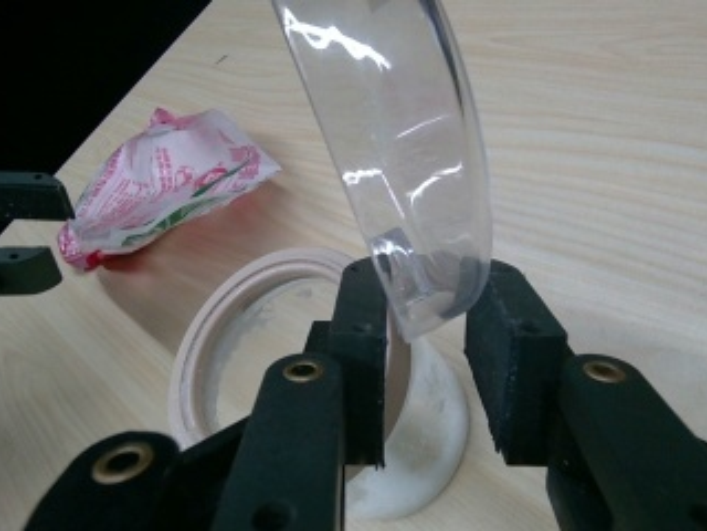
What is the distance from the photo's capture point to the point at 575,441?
6.6 centimetres

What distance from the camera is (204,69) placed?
472mm

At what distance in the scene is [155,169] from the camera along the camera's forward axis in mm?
326

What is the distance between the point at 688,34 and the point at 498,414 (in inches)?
10.89

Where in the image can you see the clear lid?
(394, 142)

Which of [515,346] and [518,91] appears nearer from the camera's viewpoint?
[515,346]

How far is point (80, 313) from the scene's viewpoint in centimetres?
36.1

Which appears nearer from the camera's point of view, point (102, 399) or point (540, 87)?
point (540, 87)

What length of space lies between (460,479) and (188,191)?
0.740 ft

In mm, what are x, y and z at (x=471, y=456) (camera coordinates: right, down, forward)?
(49, 79, 195)

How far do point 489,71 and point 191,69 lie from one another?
0.316 metres

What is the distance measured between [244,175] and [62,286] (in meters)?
0.201

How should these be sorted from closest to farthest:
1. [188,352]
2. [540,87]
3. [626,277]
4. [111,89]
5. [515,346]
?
[515,346] → [188,352] → [626,277] → [540,87] → [111,89]

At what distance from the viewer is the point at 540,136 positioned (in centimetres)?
25.8

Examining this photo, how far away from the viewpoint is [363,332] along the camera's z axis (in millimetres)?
77

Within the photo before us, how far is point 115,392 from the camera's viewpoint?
305 mm

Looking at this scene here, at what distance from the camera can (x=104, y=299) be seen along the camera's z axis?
1.170 ft

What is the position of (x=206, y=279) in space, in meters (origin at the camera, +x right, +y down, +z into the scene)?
(-0.095, 0.009, 0.320)
